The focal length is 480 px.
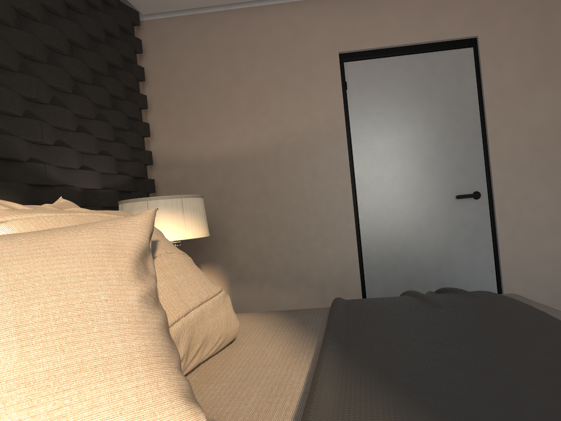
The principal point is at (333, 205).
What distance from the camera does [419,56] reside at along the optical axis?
138 inches

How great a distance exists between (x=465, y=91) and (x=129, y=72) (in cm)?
233

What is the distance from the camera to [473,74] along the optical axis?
3.48 metres

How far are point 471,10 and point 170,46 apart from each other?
2216 mm

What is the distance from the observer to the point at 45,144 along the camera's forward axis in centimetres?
230

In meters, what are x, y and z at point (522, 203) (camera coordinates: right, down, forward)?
(1.33, -0.01, 3.40)

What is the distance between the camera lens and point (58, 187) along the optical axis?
7.67ft

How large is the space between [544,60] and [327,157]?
1.67 metres

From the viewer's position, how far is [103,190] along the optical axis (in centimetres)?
274

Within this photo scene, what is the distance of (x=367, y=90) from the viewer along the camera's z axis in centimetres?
353

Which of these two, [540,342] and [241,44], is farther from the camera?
[241,44]

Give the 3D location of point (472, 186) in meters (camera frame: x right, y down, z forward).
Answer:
(1.00, -0.14, 3.48)

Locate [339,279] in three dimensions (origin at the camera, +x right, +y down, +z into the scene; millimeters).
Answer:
(46, 532, 3488)

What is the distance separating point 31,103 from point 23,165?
0.33m

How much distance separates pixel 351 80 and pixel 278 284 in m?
1.59

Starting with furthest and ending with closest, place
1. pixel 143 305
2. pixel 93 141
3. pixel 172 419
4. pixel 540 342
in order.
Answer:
pixel 93 141 → pixel 540 342 → pixel 143 305 → pixel 172 419

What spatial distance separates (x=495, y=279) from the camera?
3.46m

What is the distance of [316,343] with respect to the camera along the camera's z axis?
4.04 ft

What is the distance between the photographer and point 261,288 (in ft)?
11.6

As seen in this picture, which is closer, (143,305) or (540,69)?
(143,305)

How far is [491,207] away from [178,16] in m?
2.69

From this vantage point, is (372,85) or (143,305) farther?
(372,85)

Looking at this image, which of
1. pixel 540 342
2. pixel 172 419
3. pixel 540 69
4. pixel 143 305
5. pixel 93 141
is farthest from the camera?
pixel 540 69
